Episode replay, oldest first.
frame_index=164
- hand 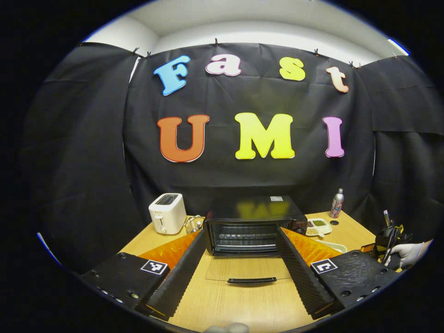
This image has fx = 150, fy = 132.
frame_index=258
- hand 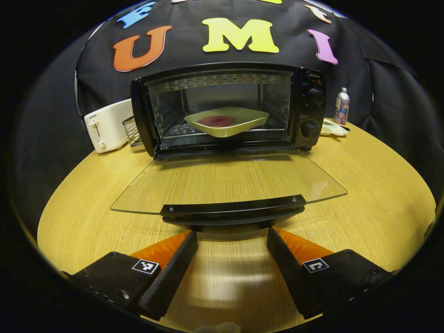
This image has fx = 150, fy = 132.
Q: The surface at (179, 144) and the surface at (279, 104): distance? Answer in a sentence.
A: In the real scene, the surface at (179, 144) and the surface at (279, 104) are separated by 20.5 centimetres, point to point.
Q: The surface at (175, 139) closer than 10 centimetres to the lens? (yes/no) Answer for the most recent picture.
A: No.
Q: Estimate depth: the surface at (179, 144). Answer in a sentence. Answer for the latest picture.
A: The estimated depth of the surface at (179, 144) from the camera is 25.7 centimetres.
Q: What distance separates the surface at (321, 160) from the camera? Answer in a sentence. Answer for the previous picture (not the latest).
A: The surface at (321, 160) lies at roughly 69.7 centimetres from the camera.
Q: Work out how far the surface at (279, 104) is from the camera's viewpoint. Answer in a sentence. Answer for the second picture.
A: The estimated depth of the surface at (279, 104) from the camera is 24.1 centimetres.
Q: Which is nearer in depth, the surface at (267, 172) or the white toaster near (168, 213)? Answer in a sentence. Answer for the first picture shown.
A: Comparing the surface at (267, 172) with the white toaster near (168, 213), the nearer to the camera is the white toaster near (168, 213).
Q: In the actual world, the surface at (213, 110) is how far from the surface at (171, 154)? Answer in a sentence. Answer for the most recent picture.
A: The distance separating the surface at (213, 110) and the surface at (171, 154) is roughly 15.3 centimetres.
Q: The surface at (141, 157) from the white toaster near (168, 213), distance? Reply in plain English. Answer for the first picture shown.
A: Straight-line distance, the surface at (141, 157) to the white toaster near (168, 213): 42.2 centimetres.
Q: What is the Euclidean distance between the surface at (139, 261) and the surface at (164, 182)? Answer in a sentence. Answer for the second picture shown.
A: The Euclidean distance from the surface at (139, 261) to the surface at (164, 182) measures 16.7 centimetres.
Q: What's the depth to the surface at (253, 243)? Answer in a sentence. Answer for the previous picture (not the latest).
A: The z-distance from the camera to the surface at (253, 243) is 44.5 centimetres.
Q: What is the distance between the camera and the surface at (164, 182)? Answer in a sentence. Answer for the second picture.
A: Measured from the camera, the surface at (164, 182) is 22.5 centimetres away.
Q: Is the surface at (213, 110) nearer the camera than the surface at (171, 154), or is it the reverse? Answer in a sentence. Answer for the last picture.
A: The nearer to the camera, of the surface at (213, 110) and the surface at (171, 154), is the surface at (171, 154).
